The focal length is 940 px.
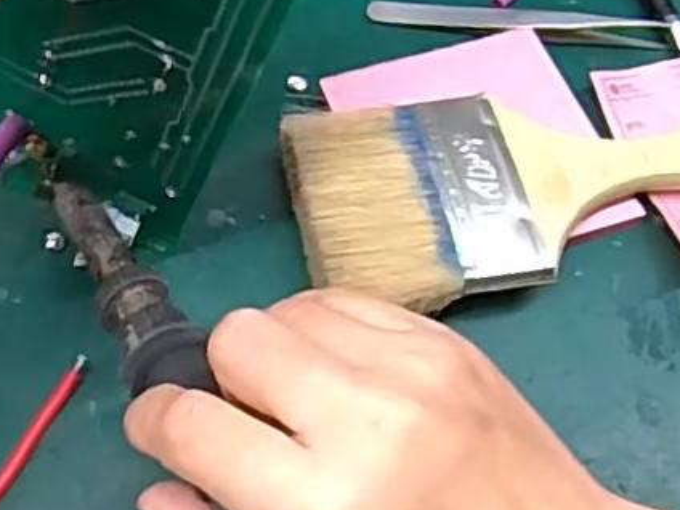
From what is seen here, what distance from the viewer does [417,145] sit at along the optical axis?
1.006ft

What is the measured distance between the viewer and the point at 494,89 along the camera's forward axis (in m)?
0.336

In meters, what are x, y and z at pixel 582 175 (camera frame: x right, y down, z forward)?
(0.079, -0.026, 0.310)

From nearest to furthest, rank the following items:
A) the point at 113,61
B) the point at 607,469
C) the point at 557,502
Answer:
the point at 557,502 → the point at 113,61 → the point at 607,469

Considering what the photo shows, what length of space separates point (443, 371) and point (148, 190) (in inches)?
4.82

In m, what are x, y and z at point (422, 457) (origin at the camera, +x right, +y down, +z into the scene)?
(0.015, 0.038, 0.181)

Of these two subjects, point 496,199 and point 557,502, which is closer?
point 557,502

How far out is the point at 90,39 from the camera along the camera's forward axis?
237 millimetres

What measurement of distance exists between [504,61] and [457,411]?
188mm

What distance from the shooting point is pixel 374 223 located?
290 millimetres

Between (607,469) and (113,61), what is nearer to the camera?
(113,61)

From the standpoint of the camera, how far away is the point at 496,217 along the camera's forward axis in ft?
0.978

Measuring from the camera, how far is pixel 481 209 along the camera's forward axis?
298mm

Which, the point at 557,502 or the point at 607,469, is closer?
the point at 557,502

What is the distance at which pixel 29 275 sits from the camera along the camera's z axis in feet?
0.984

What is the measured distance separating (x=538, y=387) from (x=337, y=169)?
0.091 meters

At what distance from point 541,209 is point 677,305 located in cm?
5.7

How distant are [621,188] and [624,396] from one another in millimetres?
67

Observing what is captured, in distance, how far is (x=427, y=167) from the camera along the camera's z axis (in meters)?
0.303

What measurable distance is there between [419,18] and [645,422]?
0.167m

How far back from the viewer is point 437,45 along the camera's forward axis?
1.146 ft

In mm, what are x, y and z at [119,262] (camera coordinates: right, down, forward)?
(-60, 2, 252)

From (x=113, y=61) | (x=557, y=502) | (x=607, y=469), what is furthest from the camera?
(x=607, y=469)
